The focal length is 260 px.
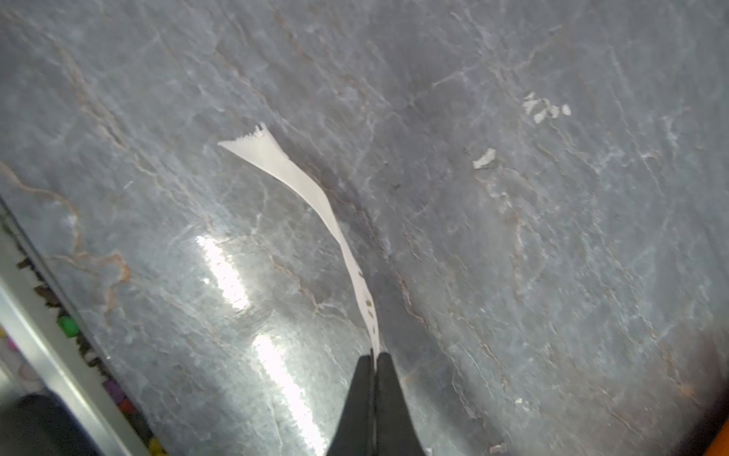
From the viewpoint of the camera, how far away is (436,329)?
6.43 inches

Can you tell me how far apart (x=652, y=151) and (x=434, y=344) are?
212 millimetres

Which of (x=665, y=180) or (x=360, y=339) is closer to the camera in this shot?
(x=360, y=339)

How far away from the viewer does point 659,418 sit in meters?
0.216

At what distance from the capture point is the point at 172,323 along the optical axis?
13.0 centimetres

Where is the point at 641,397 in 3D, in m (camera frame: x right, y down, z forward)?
(0.223, 0.133, 0.210)

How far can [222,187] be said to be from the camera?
0.428 feet

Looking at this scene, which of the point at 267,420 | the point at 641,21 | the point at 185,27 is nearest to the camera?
the point at 185,27

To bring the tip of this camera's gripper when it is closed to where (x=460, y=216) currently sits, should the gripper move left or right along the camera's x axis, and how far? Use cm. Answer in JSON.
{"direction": "right", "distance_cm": 5.9}

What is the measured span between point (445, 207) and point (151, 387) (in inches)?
7.21

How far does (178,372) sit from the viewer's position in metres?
0.133

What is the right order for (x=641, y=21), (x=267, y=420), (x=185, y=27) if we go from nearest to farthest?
1. (x=185, y=27)
2. (x=267, y=420)
3. (x=641, y=21)

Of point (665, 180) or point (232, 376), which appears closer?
point (232, 376)

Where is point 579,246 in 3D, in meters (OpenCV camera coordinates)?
(0.151, 0.015, 0.184)

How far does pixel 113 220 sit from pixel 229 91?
0.080 metres

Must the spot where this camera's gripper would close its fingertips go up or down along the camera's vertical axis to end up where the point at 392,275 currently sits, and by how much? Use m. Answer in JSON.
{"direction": "up", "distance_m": 0.022}

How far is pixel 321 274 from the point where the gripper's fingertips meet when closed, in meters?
0.062

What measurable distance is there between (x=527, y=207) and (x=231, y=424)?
216 millimetres

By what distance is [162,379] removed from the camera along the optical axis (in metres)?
0.131

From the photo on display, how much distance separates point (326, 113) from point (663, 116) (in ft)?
0.824

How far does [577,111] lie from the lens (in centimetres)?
17.4

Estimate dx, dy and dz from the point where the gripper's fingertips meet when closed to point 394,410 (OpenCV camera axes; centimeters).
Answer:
(0.7, -0.5, -2.7)

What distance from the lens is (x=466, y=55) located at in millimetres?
154

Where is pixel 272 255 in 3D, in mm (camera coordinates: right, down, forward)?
(-52, 16, 138)

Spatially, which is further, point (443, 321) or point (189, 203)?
point (443, 321)

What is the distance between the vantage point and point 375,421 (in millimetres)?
67

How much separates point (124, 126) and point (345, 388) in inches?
6.72
